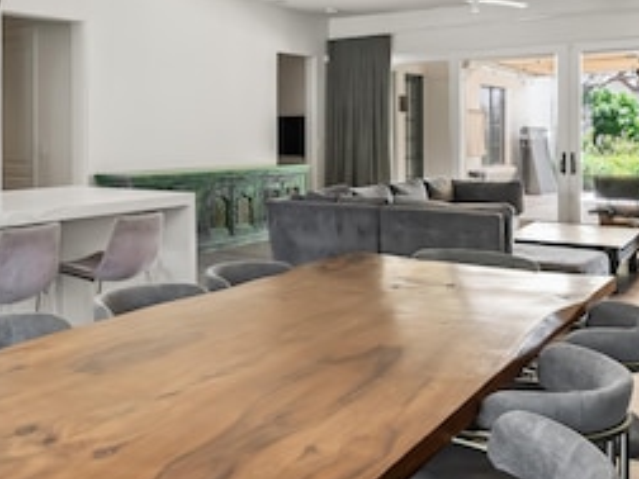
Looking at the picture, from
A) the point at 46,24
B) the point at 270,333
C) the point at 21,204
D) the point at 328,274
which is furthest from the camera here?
the point at 46,24

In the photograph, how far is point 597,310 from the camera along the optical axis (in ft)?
8.59

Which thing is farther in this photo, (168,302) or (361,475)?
(168,302)

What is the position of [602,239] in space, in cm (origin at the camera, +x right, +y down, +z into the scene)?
(213, -5, 689)

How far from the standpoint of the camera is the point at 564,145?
9899mm

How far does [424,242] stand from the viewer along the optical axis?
5574 millimetres

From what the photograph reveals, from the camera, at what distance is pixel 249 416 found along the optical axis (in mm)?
1427

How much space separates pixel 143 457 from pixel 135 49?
6696 mm

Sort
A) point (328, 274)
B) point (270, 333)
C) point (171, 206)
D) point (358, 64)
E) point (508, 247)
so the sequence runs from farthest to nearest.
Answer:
1. point (358, 64)
2. point (508, 247)
3. point (171, 206)
4. point (328, 274)
5. point (270, 333)

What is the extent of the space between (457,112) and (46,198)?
765 centimetres

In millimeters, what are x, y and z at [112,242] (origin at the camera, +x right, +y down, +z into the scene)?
(-897, 16, 3316)

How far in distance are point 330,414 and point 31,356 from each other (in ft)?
2.24

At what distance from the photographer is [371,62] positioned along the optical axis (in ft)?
35.1

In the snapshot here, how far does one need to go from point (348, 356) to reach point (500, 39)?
8.97 m

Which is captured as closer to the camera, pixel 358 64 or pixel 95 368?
pixel 95 368

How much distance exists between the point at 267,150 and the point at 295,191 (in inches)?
24.6

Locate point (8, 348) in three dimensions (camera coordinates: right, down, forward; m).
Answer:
(-0.72, 0.26, 1.74)

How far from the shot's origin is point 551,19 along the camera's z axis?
32.2 feet

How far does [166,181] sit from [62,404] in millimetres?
5925

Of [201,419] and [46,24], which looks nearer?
[201,419]

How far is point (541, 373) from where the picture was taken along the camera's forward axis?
196cm

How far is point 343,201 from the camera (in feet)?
19.5

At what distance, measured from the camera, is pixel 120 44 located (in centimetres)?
716
